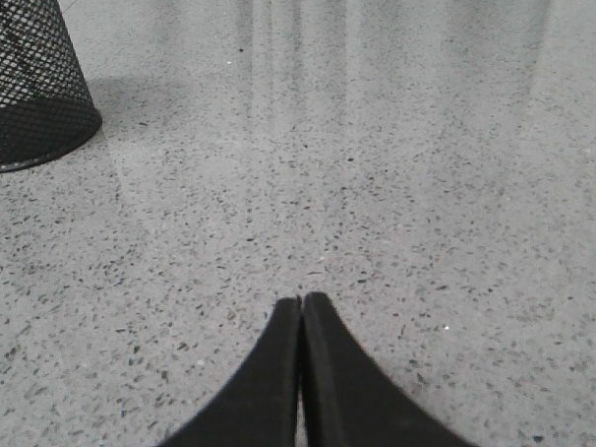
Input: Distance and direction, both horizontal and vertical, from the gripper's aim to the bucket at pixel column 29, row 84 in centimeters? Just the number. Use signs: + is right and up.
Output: [-13.8, +3.9]
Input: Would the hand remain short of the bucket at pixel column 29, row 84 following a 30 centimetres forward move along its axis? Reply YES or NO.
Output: NO.
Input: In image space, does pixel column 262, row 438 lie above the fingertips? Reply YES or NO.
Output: NO.
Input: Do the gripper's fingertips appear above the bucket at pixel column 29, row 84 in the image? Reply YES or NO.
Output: NO.
